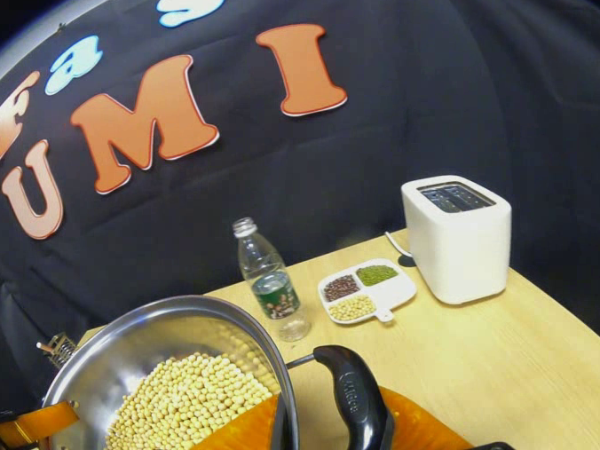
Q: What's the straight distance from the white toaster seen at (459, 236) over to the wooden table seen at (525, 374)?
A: Roughly 22.0cm.
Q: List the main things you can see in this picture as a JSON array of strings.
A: ["metal pan with a black handle", "yellow beans", "clear plastic bottle", "white divided dish", "white toaster", "table", "dark cloth", "large letters", "orange gripper fingers"]
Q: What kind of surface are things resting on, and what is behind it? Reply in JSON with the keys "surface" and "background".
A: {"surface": "light wood-coloured table", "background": "dark cloth with large letters on it"}
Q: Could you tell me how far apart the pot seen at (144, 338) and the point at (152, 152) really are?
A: Roughly 54.5cm.
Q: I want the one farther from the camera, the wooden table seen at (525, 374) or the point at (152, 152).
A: The point at (152, 152).
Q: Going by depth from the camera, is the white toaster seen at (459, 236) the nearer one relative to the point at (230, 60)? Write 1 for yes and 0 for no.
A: 1
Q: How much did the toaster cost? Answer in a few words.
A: Can't tell from the photo.
